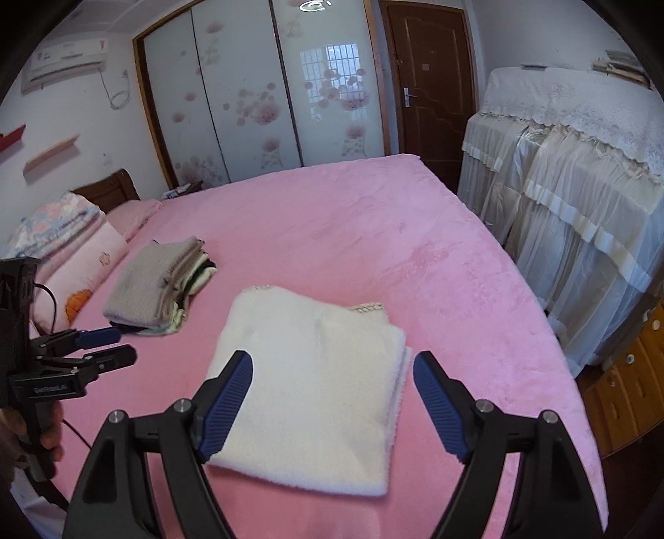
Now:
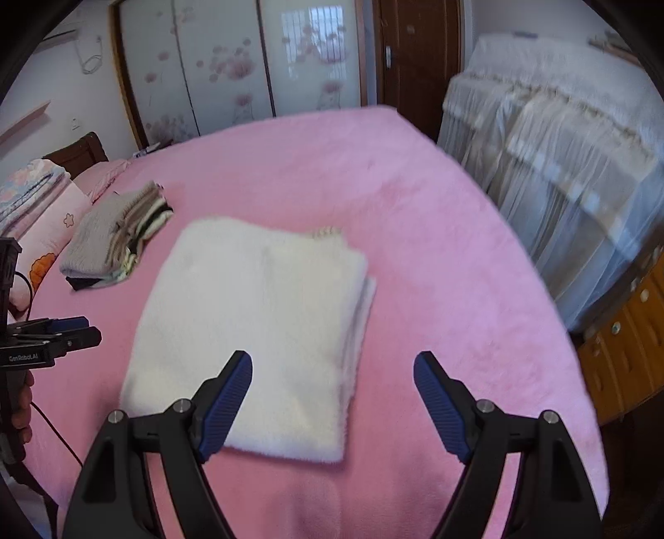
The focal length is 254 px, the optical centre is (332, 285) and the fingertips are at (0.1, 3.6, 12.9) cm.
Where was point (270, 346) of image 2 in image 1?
[328, 410]
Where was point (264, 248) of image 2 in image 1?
[316, 321]
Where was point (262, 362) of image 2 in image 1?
[322, 422]
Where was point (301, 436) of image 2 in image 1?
[357, 479]
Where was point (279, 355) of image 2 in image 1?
[336, 417]
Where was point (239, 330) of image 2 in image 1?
[301, 396]
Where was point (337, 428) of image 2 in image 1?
[383, 471]
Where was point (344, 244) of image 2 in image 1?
[385, 319]
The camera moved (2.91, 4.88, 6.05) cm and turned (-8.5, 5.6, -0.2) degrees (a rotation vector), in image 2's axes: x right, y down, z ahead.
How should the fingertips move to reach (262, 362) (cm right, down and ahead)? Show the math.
In image 1: (322, 422)
Lens distortion: too large to triangulate
Estimated depth ≈ 23.4 cm
Right of the camera ≈ -6.9 cm
Down from the camera ≈ 7.5 cm
Offset = (right, down, depth) - fingertips = (-6.9, 7.5, 23.4) - (0.1, 3.6, 12.9) = (-7.0, 3.9, 10.5) cm
Would closing now pinch that exact spot? no
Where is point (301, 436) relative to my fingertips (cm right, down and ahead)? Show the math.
In image 1: (357, 479)
Lens distortion: too large to triangulate
Estimated depth ≈ 19.1 cm
Right of the camera ≈ -2.7 cm
Down from the camera ≈ 13.1 cm
Offset = (right, down, depth) - fingertips = (-2.7, 13.1, 19.1) - (0.1, 3.6, 12.9) = (-2.8, 9.5, 6.2) cm
Would closing now pinch that exact spot? no
